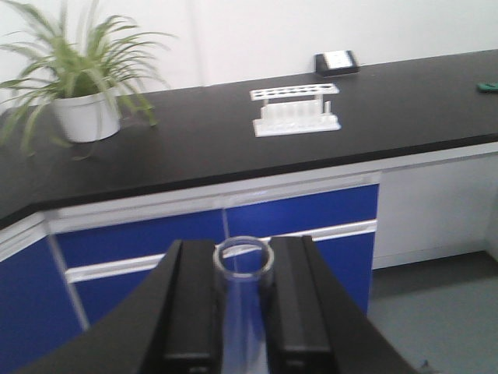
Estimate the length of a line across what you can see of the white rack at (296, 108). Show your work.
True size ≈ 12.4 cm
Edges: (294, 85), (298, 132)
Apparent size = √((298 − 294)² + (132 − 85)²) = 47 px
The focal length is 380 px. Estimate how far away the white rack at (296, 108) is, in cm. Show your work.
Depth = focal length × true size ÷ apparent size = 380 × 12.4 ÷ 47 = 100.3 cm
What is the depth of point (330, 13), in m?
1.422
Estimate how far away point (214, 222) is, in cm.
91.1
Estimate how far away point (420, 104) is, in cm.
109.4
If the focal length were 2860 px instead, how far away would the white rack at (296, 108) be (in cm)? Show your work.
Depth = focal length × true size ÷ apparent size = 2860 × 12.4 ÷ 47 = 754.6 cm
